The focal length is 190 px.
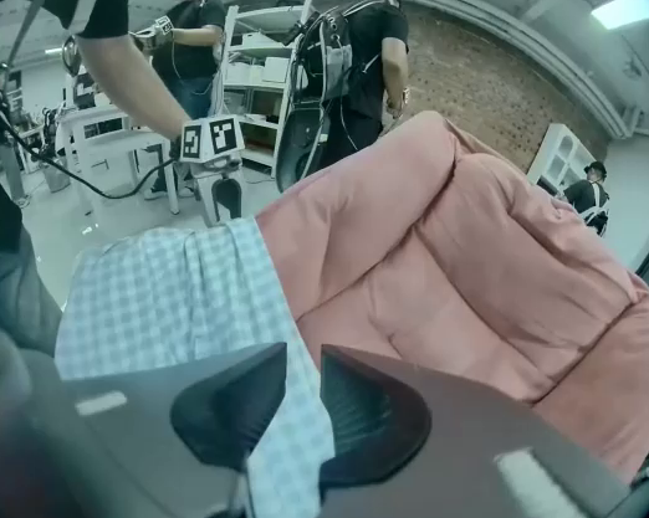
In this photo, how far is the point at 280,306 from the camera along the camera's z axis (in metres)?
0.243

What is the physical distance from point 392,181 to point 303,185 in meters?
0.155

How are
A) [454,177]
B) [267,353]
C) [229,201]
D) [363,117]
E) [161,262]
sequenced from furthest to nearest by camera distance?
1. [363,117]
2. [229,201]
3. [454,177]
4. [161,262]
5. [267,353]

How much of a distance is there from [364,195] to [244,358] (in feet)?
0.971

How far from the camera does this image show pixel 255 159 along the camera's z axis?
2.046 meters

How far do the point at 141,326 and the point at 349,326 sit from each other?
31.7cm

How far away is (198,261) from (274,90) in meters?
2.432

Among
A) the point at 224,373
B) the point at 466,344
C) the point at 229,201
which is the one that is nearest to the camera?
the point at 224,373

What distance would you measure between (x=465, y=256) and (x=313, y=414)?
30.8cm

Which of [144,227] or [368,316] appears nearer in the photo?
[368,316]

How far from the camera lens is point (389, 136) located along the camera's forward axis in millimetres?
309

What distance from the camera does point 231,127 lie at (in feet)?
0.803

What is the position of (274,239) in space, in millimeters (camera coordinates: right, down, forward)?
(-78, -31, 283)

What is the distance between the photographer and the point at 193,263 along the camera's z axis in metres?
0.216

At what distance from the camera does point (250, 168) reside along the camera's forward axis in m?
2.049

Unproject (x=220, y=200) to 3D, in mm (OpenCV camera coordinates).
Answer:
(-203, -115, 325)

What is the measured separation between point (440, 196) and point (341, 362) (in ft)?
1.094

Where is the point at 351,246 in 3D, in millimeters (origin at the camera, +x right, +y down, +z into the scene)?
(48, -22, 333)

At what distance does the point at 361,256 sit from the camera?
343 millimetres

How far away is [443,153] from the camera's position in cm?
30.0

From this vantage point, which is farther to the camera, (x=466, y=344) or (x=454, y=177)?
(x=454, y=177)

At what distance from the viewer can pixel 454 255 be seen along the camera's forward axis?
0.913 feet

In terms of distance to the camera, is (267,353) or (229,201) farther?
(229,201)
